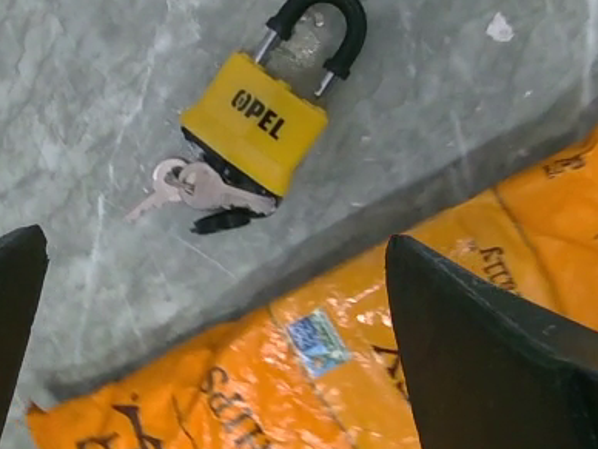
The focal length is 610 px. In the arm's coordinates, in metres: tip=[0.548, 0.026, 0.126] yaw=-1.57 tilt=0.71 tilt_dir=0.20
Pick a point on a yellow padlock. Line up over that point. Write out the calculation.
Yellow padlock: pixel (256, 125)
Spot straight below the gripper: (260, 186)
Offset right in the image ≈ -0.002 m
Offset up in the image ≈ 0.022 m
Image right, in the arm's axes = (cos(yaw), sin(yaw)) = (cos(-1.57), sin(-1.57)) = (0.001, -1.000)
Image up, in the arm's axes = (-sin(yaw), cos(yaw)) = (1.000, 0.001)
Move = offset right · image right + offset up · image up = -0.002 · (0.001, -1.000) + 0.022 · (1.000, 0.001) = (0.022, 0.002) m
Goal = tip + move = (0.548, 0.026) + (0.022, 0.002) = (0.570, 0.028) m
Length of the move = √(0.022² + 0.002²) = 0.022 m
Lined up before the move (within 0.02 m)? 0.022 ≥ 0.02, so no
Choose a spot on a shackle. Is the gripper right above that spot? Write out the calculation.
Shackle: pixel (316, 19)
Spot straight below the gripper: (260, 186)
Offset right in the image ≈ 0.017 m
Offset up in the image ≈ 0.062 m
Image right, in the arm's axes = (cos(yaw), sin(yaw)) = (cos(-1.57), sin(-1.57)) = (0.001, -1.000)
Image up, in the arm's axes = (-sin(yaw), cos(yaw)) = (1.000, 0.001)
Move = offset right · image right + offset up · image up = 0.017 · (0.001, -1.000) + 0.062 · (1.000, 0.001) = (0.062, -0.017) m
Goal = tip + move = (0.548, 0.026) + (0.062, -0.017) = (0.610, 0.009) m
Length of the move = √(0.062² + (-0.017)²) = 0.064 m
Lined up (within 0.02 m)? 0.064 ≥ 0.02, so no
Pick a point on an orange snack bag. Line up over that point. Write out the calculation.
Orange snack bag: pixel (372, 397)
Spot straight below the gripper: (260, 186)
Offset right in the image ≈ 0.045 m
Offset up in the image ≈ -0.084 m
Image right, in the arm's axes = (cos(yaw), sin(yaw)) = (cos(-1.57), sin(-1.57)) = (0.001, -1.000)
Image up, in the arm's axes = (-sin(yaw), cos(yaw)) = (1.000, 0.001)
Move = offset right · image right + offset up · image up = 0.045 · (0.001, -1.000) + (-0.084) · (1.000, 0.001) = (-0.084, -0.045) m
Goal = tip + move = (0.548, 0.026) + (-0.084, -0.045) = (0.464, -0.019) m
Length of the move = √((-0.084)² + (-0.045)²) = 0.095 m
Lined up before the move (within 0.02 m)? 0.095 ≥ 0.02, so no
